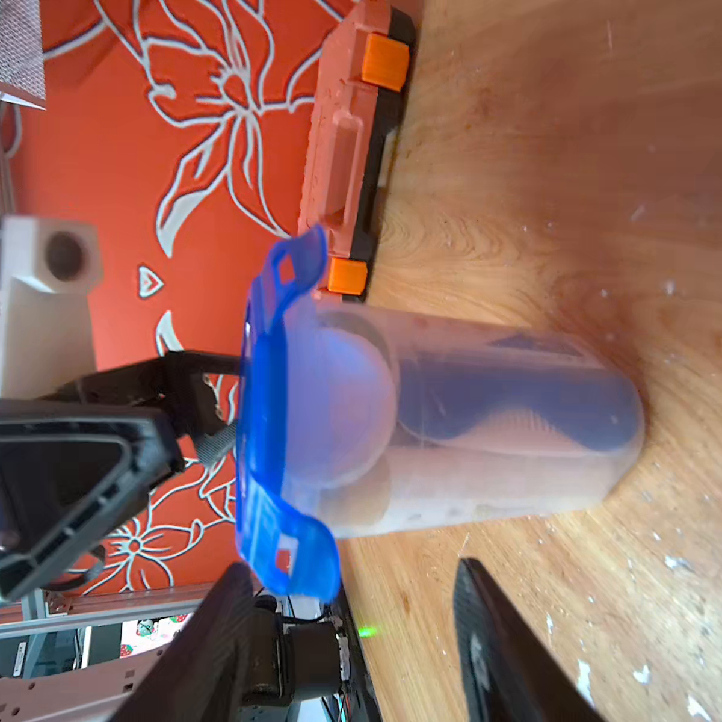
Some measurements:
> As the gripper's camera sees it, which way, up or down, to aim at the orange tool case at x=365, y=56?
up
> Along the gripper's pointing direction, how far is the fingertip plane from the orange tool case in centimeters?
roughly 37.6 centimetres
> With respect to the gripper, is the blue lid located on the left or on the right?
left
> So how far away from us is the blue lid in this picture in centimeters?
roughly 10.3 centimetres
> sideways offset the orange tool case vs gripper
Report lengths in centimeters.
0.6 centimetres right
